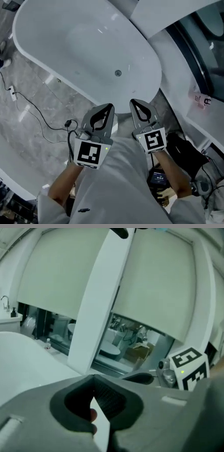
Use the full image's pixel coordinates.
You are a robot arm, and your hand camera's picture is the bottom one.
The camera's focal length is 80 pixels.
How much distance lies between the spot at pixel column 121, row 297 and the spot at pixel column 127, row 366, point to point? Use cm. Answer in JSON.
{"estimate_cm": 92.5}
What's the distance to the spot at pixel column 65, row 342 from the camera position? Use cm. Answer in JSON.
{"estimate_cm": 107.8}
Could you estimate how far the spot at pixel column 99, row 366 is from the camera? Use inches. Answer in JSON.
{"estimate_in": 37.3}
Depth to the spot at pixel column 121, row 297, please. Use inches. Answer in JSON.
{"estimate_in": 25.0}
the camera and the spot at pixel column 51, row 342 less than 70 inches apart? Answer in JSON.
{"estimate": true}
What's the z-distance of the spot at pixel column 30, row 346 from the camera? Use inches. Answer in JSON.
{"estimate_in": 20.5}
